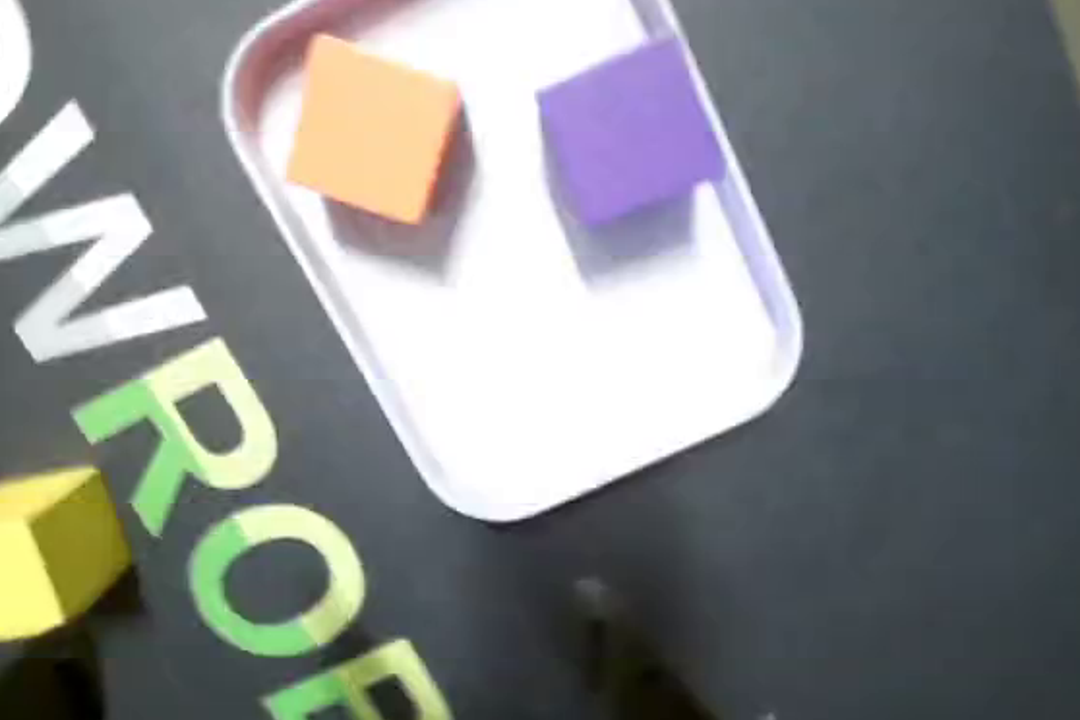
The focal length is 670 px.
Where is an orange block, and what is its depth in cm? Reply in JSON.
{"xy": [374, 130], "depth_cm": 10.7}
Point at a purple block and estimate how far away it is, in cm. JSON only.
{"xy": [633, 130], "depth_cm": 10.4}
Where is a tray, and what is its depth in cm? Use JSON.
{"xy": [566, 364], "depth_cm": 14.0}
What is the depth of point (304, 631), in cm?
15.9
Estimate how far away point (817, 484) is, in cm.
14.8
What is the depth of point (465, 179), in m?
0.132
